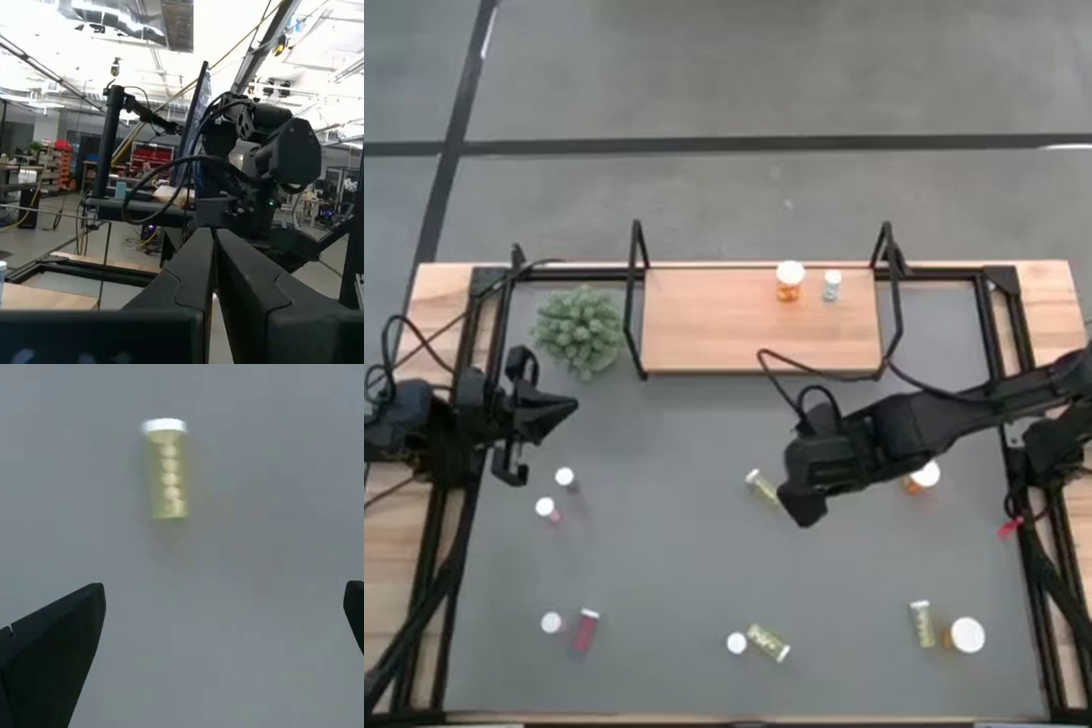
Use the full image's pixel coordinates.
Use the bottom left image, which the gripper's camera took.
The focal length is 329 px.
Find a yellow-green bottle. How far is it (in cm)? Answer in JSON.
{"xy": [166, 470], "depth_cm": 22.3}
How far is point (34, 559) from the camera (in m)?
0.25
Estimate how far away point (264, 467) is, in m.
0.22
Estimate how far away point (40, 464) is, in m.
0.24
